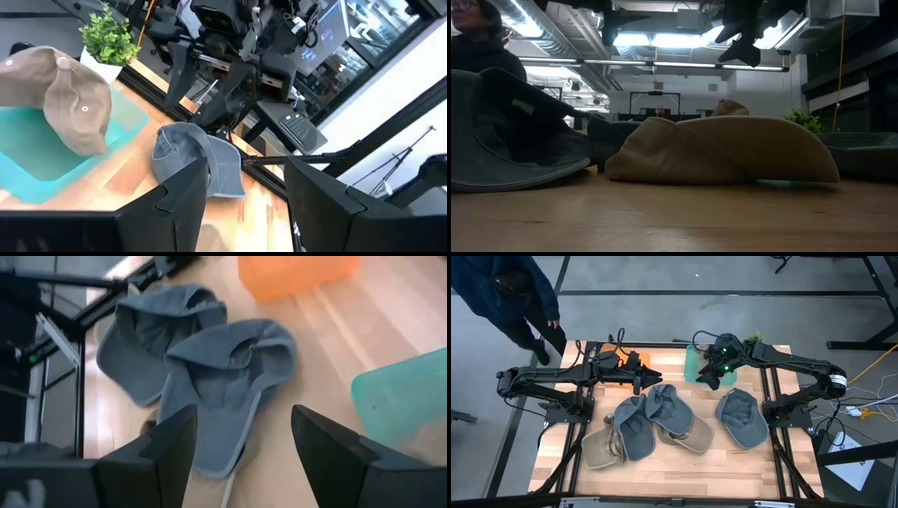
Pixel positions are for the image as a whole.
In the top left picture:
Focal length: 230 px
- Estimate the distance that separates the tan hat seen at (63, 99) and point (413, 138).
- 430.9 cm
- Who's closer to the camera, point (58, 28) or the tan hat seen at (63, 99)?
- the tan hat seen at (63, 99)
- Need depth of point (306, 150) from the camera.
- 107.9 cm
